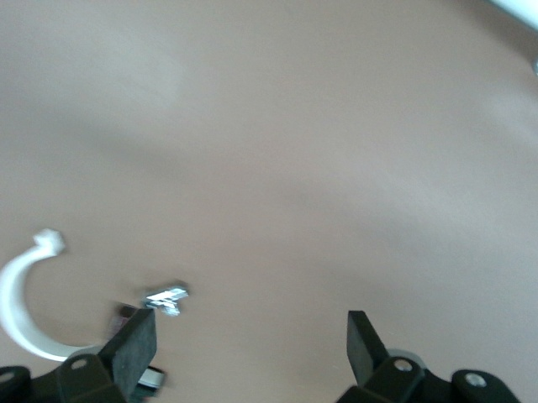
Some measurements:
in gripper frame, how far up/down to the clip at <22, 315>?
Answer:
11.2 centimeters down
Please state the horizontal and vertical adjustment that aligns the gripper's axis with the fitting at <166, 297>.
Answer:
12.9 centimeters to the left, then 8.3 centimeters down
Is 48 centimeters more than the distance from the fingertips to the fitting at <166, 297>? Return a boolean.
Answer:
True
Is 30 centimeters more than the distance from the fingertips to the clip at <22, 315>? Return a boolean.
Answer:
False
